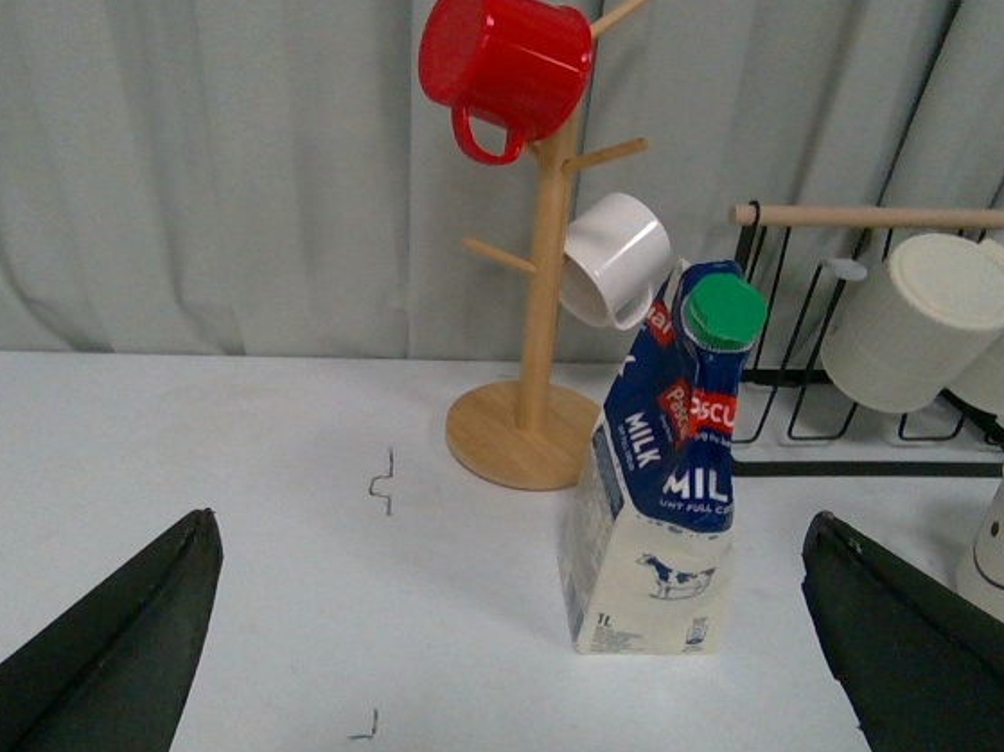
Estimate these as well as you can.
**When a scanner sweeps this picture from top to bottom, does it reach the cup later than the white mug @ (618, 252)?**
no

**A guess about which side of the green cap @ (726, 311) the wooden mug tree is on turned out incorrect. Which side was guessed, right or left?**
right

**Suppose the green cap @ (726, 311) is moved to where the cup now sits. Which way does it go in the image, right or left?**
left

**Looking from the bottom of the picture upward, is the cup seen earlier than the green cap @ (726, 311)?**
no

**If a depth map placed the green cap @ (726, 311) at the distance where the white mug really is, would the mapped distance for the green cap @ (726, 311) be too low or too high?**
too high

